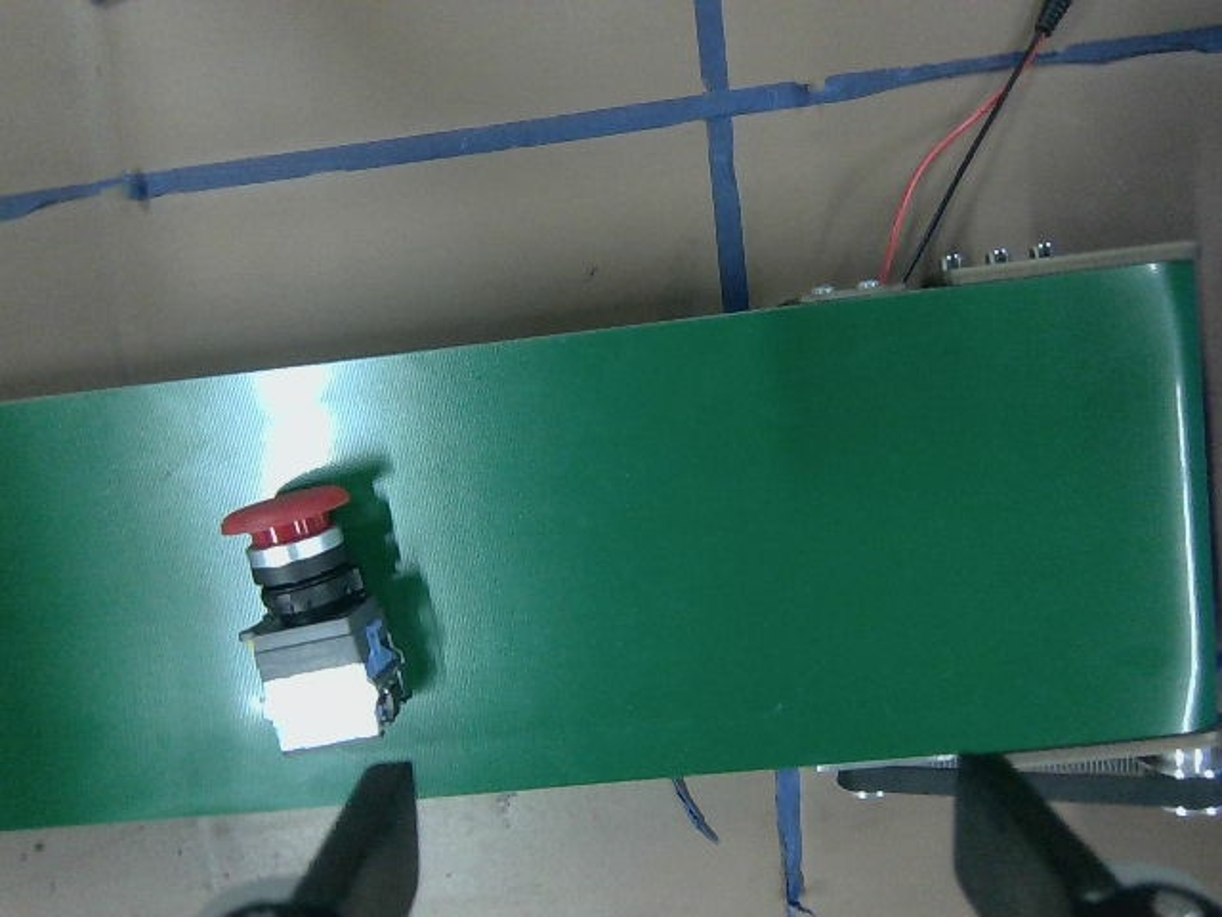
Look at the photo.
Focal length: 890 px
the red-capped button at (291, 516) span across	1.6 cm
